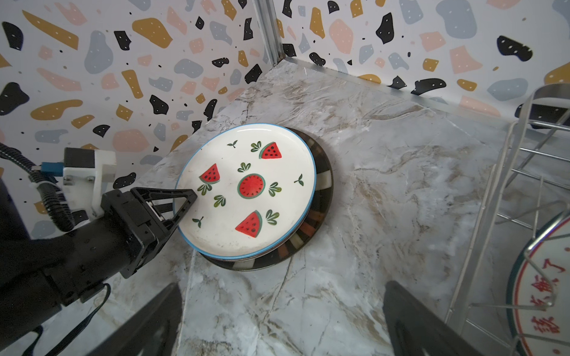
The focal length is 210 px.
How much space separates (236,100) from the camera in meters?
0.48

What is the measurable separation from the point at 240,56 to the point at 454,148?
0.48m

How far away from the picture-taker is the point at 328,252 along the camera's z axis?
10.08 inches

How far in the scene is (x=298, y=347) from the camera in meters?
0.21

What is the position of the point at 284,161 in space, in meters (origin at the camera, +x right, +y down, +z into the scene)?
(-0.002, -0.024, 0.310)

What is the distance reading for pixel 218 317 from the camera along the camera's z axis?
0.24 metres

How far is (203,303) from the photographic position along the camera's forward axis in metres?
0.26

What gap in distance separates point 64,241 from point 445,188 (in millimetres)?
412

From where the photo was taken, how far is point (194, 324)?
24.5 cm

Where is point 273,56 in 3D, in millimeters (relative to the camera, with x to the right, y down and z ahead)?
(-31, -311, 560)

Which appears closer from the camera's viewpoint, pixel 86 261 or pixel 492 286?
pixel 86 261

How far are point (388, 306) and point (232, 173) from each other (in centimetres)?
26.2

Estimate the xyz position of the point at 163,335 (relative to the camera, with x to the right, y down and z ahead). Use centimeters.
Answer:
(-4.8, 5.8, 8.1)

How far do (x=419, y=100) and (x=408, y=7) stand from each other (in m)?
0.13

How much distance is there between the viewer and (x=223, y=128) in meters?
0.43

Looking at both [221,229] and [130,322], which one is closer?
[130,322]

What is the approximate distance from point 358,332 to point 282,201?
6.06 inches

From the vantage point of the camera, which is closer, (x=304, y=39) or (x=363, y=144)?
(x=363, y=144)

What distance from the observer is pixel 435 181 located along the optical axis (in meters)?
0.27

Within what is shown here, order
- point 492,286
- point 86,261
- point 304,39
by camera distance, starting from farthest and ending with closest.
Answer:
1. point 304,39
2. point 492,286
3. point 86,261

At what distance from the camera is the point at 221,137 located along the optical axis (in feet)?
1.13

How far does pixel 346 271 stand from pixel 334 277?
0.053 feet

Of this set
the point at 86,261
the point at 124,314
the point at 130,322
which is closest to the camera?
the point at 130,322
